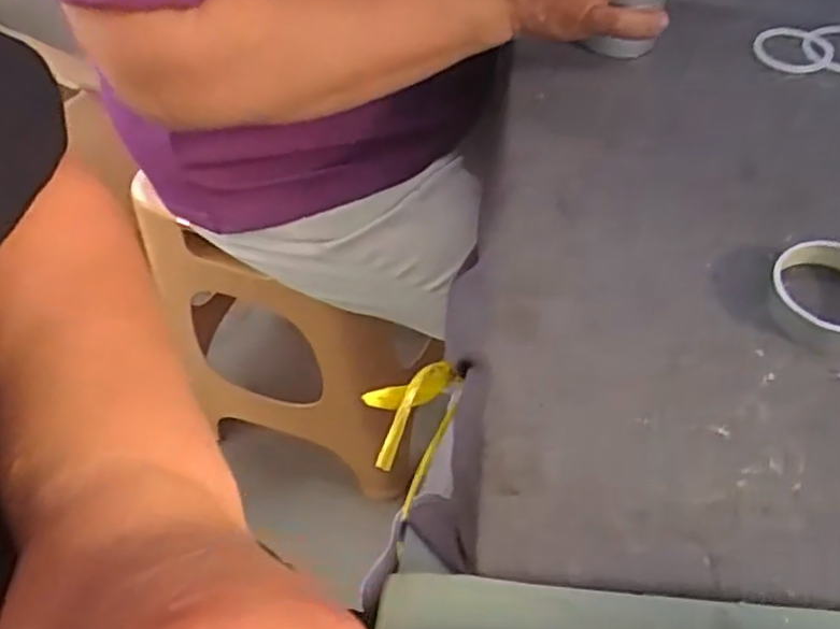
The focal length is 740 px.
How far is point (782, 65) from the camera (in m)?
0.528
